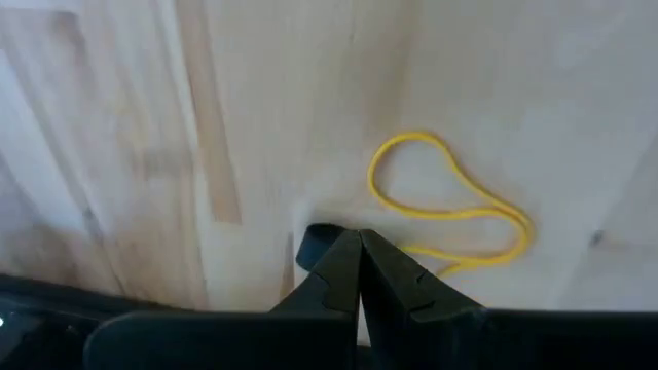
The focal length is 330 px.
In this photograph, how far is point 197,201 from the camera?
0.17m

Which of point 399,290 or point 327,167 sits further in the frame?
point 327,167

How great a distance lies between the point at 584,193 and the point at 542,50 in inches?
2.36

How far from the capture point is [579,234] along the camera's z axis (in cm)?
13.8

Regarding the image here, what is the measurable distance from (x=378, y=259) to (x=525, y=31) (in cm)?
8.6

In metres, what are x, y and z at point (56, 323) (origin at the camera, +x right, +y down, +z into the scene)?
(-0.183, 0.090, 0.219)

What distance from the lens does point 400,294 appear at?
0.07 m

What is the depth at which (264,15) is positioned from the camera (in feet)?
0.38

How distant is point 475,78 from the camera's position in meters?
0.11

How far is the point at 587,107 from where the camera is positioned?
112 mm

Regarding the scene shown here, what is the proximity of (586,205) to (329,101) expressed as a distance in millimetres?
109

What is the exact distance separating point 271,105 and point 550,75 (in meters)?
0.10

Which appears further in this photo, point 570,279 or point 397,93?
point 570,279

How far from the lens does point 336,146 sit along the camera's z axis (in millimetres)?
137

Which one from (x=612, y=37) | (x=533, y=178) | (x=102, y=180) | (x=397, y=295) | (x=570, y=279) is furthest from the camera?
(x=102, y=180)

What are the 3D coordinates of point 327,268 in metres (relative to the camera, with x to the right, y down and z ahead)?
(-0.001, 0.018, 0.075)

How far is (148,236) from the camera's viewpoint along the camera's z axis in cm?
19.1

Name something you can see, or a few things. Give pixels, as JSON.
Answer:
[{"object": "yellow rubber band", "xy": [442, 195]}]
